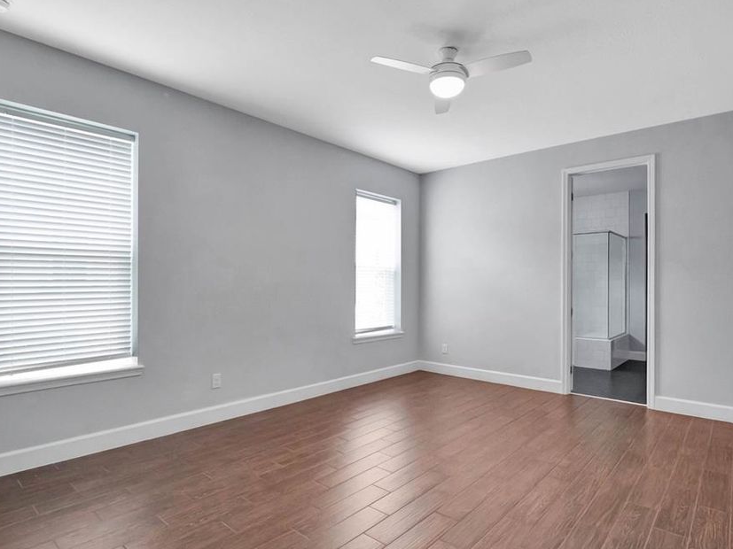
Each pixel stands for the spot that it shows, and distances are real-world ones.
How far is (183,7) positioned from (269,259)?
222 centimetres

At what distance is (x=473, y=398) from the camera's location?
183 inches

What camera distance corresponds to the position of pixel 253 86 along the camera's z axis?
3623mm

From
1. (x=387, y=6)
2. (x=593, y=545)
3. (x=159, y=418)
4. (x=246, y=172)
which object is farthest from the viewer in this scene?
(x=246, y=172)

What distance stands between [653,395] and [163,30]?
5.04 meters

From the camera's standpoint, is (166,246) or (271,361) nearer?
(166,246)

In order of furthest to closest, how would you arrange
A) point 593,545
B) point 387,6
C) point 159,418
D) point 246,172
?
1. point 246,172
2. point 159,418
3. point 387,6
4. point 593,545

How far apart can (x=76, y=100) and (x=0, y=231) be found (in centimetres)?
102

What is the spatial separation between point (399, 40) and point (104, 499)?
3294mm

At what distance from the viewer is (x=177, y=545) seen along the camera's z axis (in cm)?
213

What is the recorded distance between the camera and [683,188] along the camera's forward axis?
409 cm

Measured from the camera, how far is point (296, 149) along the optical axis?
464 centimetres

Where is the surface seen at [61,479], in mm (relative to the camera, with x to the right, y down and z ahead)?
(-1899, 1286, 2832)

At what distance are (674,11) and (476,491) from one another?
3.02 meters

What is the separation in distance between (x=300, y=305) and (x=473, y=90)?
2601 millimetres

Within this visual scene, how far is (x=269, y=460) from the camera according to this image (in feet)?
10.2

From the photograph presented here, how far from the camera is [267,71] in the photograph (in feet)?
11.0

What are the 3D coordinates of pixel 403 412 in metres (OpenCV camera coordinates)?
(0.36, 1.32, 4.19)

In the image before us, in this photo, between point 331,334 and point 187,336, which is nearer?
point 187,336

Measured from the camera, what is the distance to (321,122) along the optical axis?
4339 millimetres

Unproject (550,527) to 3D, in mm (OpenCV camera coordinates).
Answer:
(958, 1315, 2224)

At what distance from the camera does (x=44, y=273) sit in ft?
10.1
